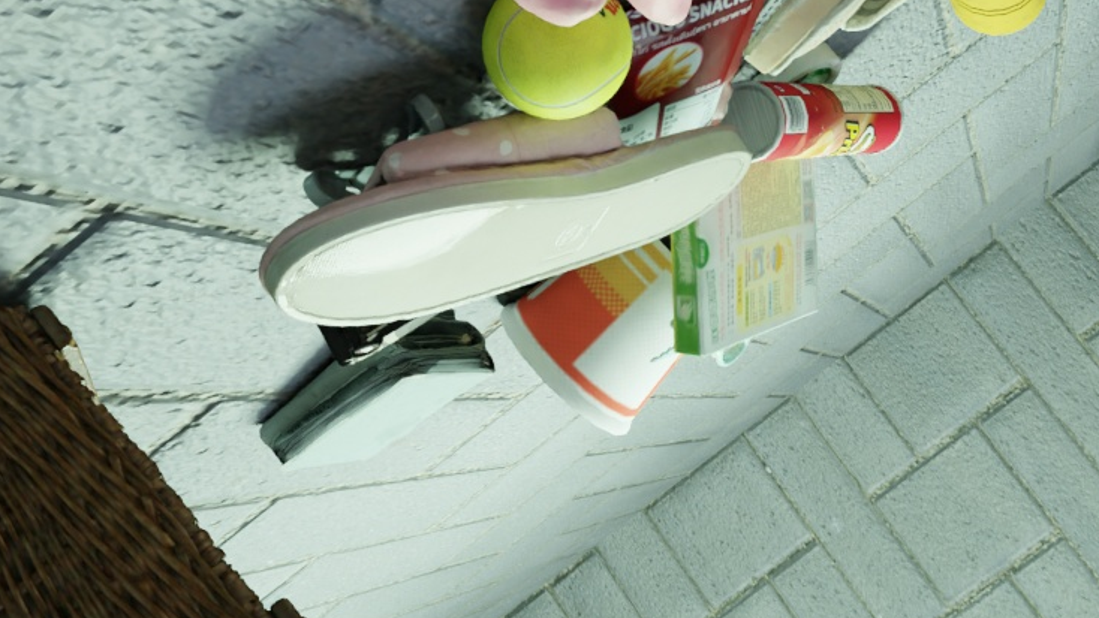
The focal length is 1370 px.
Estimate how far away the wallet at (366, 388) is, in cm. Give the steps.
Edge pixels: (277, 460), (475, 328)
Real span across the line of sight ≈ 15.4 cm
Span in the image = sqrt((475 - 277)^2 + (460 - 328)^2) = 238 px
Depth = focal length * real span / span in the image = 1370 * 15.4 / 238 = 88.6 cm
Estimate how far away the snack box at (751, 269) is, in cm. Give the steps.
Edge pixels: (754, 164), (752, 338)
Real span across the line of sight ≈ 11.8 cm
Span in the image = sqrt((754 - 752)^2 + (338 - 164)^2) = 174 px
Depth = focal length * real span / span in the image = 1370 * 11.8 / 174 = 92.9 cm
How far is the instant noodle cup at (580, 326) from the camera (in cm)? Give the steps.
Edge pixels: (623, 253), (623, 434)
Real span across the line of sight ≈ 13.0 cm
Span in the image = 434 - 253 = 181 px
Depth = focal length * real span / span in the image = 1370 * 13.0 / 181 = 98.4 cm
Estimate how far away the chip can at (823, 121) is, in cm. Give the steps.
Edge pixels: (721, 121), (903, 121)
Real span across the line of sight ≈ 12.1 cm
Span in the image = 903 - 721 = 182 px
Depth = focal length * real span / span in the image = 1370 * 12.1 / 182 = 91.1 cm
